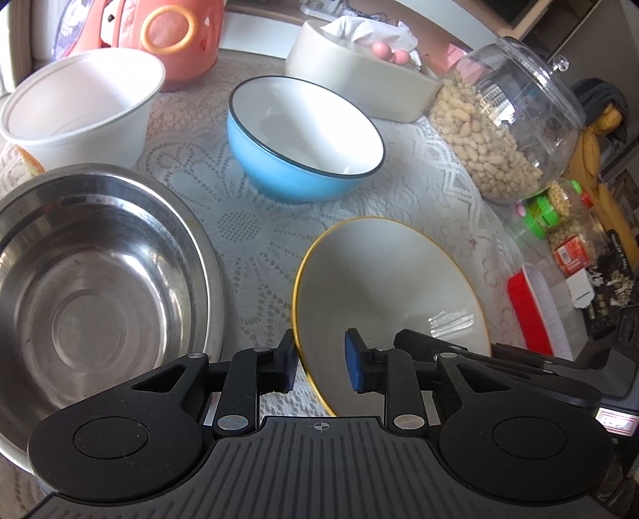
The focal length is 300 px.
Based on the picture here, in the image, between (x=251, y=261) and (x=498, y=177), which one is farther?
(x=498, y=177)

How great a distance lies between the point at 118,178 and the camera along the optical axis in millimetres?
144

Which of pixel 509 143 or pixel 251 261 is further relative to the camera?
pixel 509 143

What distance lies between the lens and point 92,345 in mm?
143

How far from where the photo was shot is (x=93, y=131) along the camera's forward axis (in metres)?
0.132

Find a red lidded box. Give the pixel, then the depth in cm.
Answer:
[535,315], 29.5 cm

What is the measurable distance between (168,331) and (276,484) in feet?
0.508

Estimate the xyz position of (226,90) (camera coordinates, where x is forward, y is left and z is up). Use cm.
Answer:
(31.9, 11.9, 21.8)

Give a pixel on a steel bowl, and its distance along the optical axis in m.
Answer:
[92,288], 0.158 m

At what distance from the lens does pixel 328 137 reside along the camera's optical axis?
285 millimetres

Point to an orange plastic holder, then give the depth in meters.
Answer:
(167, 36), 0.211 meters

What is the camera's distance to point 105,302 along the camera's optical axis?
0.159m

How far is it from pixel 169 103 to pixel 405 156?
1.059 feet

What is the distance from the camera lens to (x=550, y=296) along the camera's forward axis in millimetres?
359

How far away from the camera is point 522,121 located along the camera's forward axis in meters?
0.352

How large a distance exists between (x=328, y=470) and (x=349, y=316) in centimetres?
15.3

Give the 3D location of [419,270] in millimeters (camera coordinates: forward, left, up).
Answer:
(209, -72, -5)

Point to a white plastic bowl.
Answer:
(80, 111)

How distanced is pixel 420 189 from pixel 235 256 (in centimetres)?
26.6

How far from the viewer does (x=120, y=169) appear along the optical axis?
0.147 metres

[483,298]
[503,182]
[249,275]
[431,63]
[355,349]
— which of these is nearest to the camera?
[355,349]
